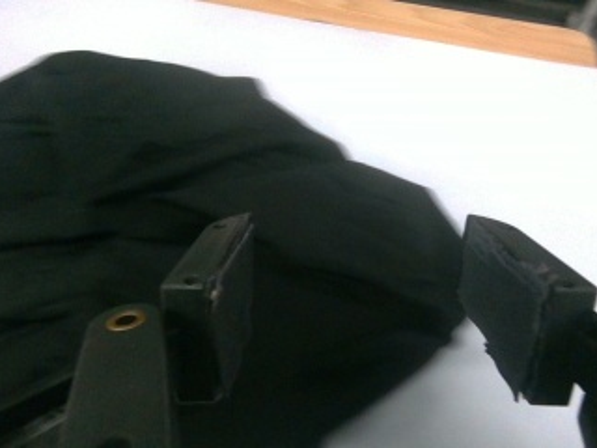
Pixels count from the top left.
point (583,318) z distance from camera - 2.6 in
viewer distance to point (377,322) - 6.9 in
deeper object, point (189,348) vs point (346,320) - point (346,320)
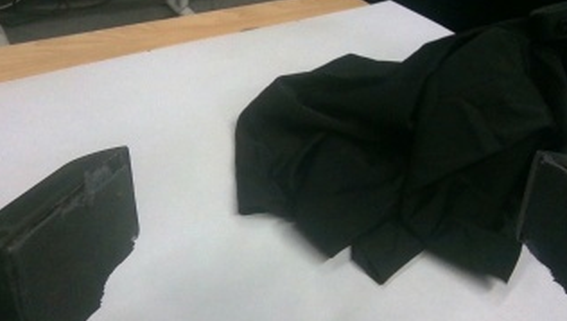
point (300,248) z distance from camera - 9.8 in
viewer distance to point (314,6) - 23.4 in
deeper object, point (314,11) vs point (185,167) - point (314,11)
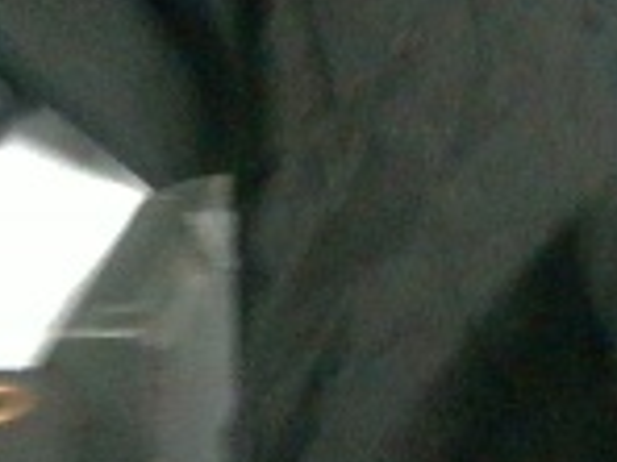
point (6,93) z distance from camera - 5.9 in
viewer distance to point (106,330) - 3.0 in
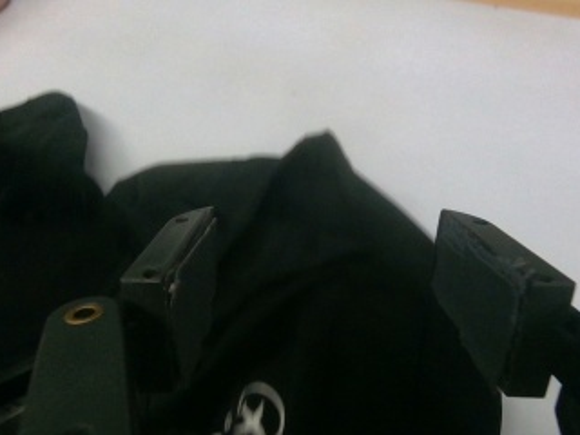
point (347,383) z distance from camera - 6.0 in
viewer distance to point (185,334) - 3.0 in
